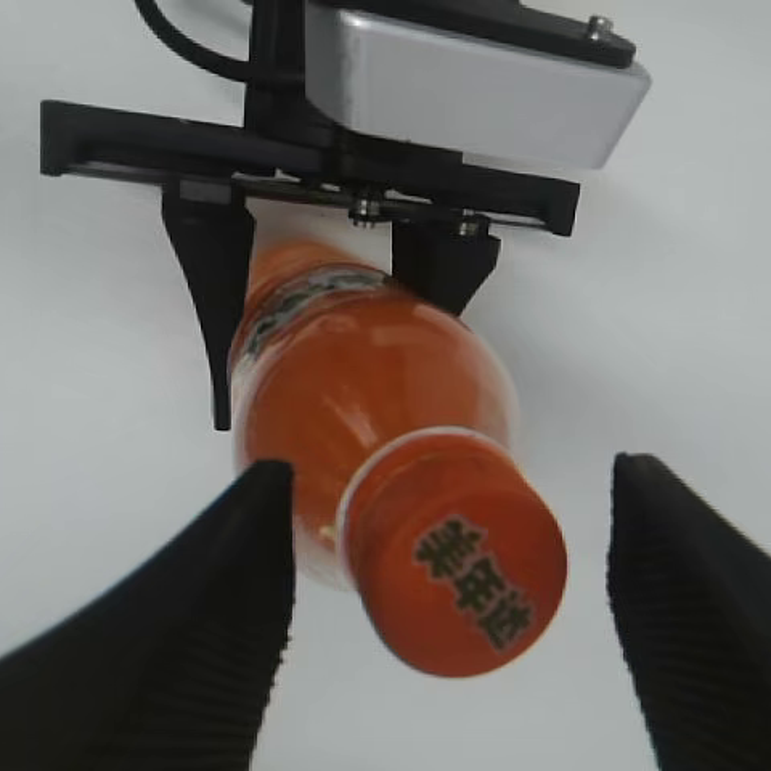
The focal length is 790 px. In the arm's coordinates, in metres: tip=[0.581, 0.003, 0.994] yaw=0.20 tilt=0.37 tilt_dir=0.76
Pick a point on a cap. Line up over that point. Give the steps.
Cap: pixel (466, 575)
Going straight down, the gripper lands at: (459, 520)
Gap right in the image: about -0.004 m
Gap up in the image: about 0.000 m
Image right, in the arm's axes = (cos(yaw), sin(yaw)) = (cos(0.20), sin(0.20)) = (0.980, 0.199)
Image up, in the arm's axes = (-sin(yaw), cos(yaw)) = (-0.199, 0.980)
Move = gap right * image right + gap up * image up = -0.004 * (0.980, 0.199) + 0.000 * (-0.199, 0.980) = (-0.004, -0.001) m
Goal = tip + move = (0.581, 0.003) + (-0.004, -0.001) = (0.577, 0.002) m
Distance to move = sqrt((-0.004)^2 + (-0.001)^2) = 0.004 m
Lined up already (within 0.02 m)? 0.004 < 0.02, so yes
